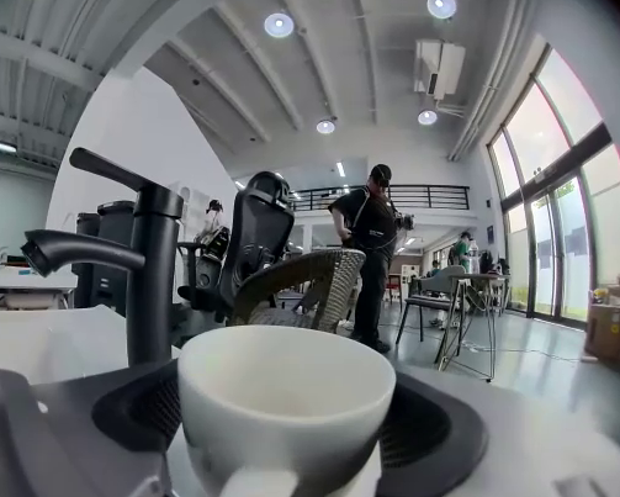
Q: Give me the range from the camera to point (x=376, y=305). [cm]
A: From the lens, point (x=376, y=305) is about 150.2cm away.
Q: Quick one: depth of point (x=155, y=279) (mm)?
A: In camera coordinates, point (x=155, y=279) has a depth of 113mm.
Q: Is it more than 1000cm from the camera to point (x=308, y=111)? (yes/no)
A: no
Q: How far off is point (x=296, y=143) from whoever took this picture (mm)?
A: Seen from the camera, point (x=296, y=143) lies at a depth of 6278mm.
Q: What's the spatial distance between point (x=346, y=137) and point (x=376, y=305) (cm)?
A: Taking depth into account, point (x=346, y=137) and point (x=376, y=305) are 595.0cm apart.
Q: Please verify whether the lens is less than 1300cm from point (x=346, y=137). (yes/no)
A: yes
